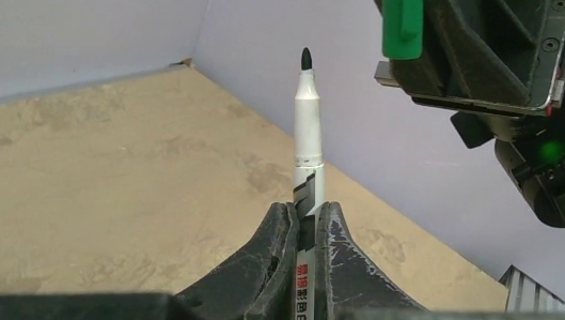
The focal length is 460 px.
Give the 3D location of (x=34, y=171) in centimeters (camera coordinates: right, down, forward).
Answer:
(-28.5, 1.3, 56.7)

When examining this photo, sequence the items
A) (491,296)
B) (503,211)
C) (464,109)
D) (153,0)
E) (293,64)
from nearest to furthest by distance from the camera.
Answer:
(464,109)
(491,296)
(503,211)
(153,0)
(293,64)

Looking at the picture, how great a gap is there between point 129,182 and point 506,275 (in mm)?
616

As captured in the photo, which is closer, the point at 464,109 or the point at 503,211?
the point at 464,109

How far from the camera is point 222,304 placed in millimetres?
72

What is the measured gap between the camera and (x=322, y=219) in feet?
0.403

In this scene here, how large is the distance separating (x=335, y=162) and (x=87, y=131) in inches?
16.58

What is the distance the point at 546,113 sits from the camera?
0.532 feet

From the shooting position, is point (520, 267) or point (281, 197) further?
point (520, 267)

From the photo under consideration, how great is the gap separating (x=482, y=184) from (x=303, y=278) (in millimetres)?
685

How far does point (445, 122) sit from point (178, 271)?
0.468 m

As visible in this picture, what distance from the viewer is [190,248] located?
21.88 inches

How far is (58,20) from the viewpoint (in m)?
0.674

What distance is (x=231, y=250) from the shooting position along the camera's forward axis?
57.4cm

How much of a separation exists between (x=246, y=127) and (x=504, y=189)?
1.467 ft

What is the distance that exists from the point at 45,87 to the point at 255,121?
1.091 feet

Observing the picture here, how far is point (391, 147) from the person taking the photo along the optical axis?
0.795 meters

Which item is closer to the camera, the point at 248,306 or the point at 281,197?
the point at 248,306

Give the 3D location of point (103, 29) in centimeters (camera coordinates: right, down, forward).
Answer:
(-28.0, -20.6, 74.6)

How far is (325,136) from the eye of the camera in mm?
859

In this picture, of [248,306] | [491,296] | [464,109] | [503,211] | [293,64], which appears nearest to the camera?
[248,306]

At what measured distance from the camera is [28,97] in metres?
0.672

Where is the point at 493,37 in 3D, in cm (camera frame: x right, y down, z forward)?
(7.6, -4.4, 15.6)
